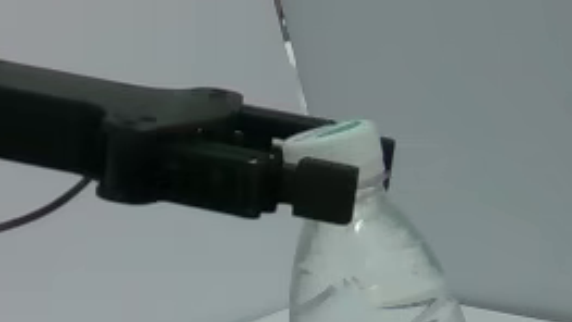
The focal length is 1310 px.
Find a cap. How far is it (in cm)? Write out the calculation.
Pixel: (353, 140)
Endpoints: (283, 151), (381, 151)
Size in the image = 381 - 283 = 98 px
True size ≈ 3.2 cm
Distance = focal length * true size / size in the image = 1310 * 3.2 / 98 = 42.8 cm
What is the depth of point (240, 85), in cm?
93.5
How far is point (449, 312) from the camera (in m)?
0.44
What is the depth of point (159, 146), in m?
0.42
